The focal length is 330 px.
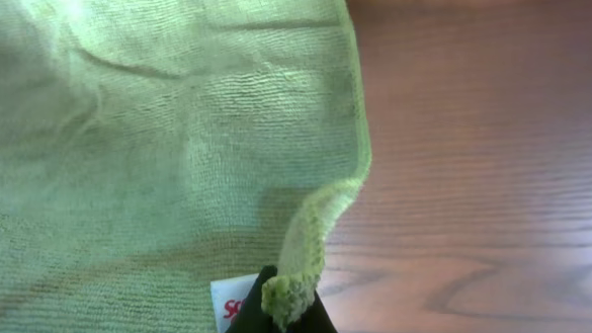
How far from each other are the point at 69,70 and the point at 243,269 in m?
0.15

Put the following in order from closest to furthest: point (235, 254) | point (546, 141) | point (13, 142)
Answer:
1. point (235, 254)
2. point (13, 142)
3. point (546, 141)

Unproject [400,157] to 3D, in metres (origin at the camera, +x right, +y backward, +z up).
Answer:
(0.068, -0.217, 0.006)

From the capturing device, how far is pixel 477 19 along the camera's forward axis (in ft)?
0.62

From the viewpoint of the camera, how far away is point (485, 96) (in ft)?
0.67

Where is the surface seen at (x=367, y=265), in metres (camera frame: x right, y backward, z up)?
(0.054, -0.248, -0.075)

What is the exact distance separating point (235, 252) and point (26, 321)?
0.363 feet

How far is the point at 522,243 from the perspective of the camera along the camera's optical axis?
243 millimetres

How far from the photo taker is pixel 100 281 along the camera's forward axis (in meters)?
0.17

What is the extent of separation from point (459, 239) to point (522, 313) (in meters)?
0.09

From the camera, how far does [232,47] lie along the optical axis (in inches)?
7.13

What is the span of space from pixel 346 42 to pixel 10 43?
19.1 cm

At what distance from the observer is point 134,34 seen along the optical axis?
18.0cm

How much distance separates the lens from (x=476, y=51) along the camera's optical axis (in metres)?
0.20

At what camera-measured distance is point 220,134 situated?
0.19 metres

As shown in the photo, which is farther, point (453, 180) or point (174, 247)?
point (453, 180)

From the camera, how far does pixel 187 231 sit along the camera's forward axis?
0.18 metres

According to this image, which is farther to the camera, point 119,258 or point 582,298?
point 582,298

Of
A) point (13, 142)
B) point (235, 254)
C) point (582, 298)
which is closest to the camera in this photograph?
point (235, 254)

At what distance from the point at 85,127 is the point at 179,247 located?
0.311 feet

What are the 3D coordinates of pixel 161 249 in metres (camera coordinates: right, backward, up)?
(-0.073, -0.175, -0.045)

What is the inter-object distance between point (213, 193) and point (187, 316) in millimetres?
64
